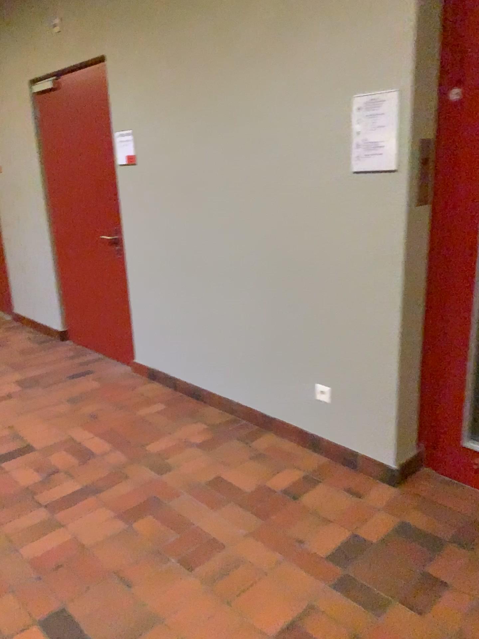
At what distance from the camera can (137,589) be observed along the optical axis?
1.90 m

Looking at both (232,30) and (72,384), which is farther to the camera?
(72,384)

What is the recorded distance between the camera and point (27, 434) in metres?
3.04

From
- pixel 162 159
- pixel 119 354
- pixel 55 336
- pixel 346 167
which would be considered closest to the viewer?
pixel 346 167

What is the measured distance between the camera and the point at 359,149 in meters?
2.23

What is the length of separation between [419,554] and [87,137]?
3.36 meters

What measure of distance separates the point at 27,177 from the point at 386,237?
369 cm

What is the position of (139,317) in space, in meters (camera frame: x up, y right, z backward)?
(-0.03, -0.71, -3.81)

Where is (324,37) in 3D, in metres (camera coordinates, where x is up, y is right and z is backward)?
(1.16, 0.36, -2.24)

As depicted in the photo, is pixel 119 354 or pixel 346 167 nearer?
pixel 346 167

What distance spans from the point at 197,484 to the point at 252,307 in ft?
3.19

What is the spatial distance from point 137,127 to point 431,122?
1.90m

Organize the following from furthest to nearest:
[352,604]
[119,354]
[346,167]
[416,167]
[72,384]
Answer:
[119,354], [72,384], [346,167], [416,167], [352,604]

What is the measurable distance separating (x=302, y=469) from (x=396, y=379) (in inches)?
26.2

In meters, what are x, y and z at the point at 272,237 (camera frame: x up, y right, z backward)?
(0.38, 0.17, -2.71)

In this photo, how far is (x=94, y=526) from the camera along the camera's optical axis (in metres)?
2.23

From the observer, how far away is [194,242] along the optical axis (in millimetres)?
3174

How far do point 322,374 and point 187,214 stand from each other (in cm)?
126

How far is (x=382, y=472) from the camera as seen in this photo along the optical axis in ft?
8.19

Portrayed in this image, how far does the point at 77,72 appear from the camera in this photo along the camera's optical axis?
3.74 meters

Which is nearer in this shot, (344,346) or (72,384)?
(344,346)

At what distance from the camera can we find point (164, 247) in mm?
3402

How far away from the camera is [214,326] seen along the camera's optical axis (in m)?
3.19
